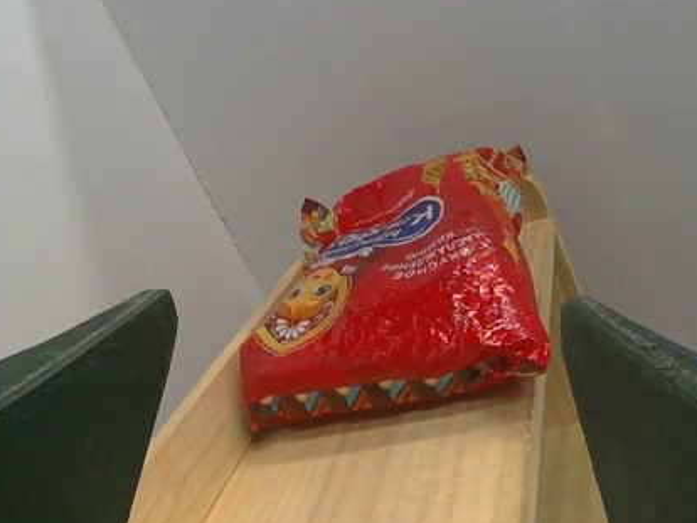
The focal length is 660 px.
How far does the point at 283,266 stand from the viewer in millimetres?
690

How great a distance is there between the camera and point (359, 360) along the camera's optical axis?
37.0 cm

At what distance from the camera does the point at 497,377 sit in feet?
1.125

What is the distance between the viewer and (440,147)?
592 millimetres

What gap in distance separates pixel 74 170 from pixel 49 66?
88 millimetres

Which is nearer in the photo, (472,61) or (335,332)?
(335,332)

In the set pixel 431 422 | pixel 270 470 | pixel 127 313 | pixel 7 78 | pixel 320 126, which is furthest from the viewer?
pixel 320 126

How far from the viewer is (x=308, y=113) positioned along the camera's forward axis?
0.606 meters

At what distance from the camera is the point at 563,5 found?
51.3cm

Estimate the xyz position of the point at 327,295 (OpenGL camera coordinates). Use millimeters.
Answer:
(-13, -21, -414)

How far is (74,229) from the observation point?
1.688 ft

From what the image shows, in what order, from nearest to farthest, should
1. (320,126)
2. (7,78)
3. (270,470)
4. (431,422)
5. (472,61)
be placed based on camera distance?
(431,422), (270,470), (7,78), (472,61), (320,126)

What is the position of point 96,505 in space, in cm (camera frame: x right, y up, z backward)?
(-4.2, -4.0, -11.2)

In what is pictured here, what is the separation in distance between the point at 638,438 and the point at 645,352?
0.014 m

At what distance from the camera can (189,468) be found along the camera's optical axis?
37.4 centimetres

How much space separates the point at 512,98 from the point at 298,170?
8.33 inches

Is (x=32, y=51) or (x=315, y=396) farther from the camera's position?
(x=32, y=51)

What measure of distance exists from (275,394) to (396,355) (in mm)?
84

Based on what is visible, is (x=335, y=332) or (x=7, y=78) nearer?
(x=335, y=332)

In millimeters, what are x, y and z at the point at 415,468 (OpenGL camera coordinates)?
(34, -103, -335)

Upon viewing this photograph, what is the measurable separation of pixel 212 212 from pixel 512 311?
40.1 cm

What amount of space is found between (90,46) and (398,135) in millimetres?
282

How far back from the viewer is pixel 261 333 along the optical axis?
41.5 centimetres
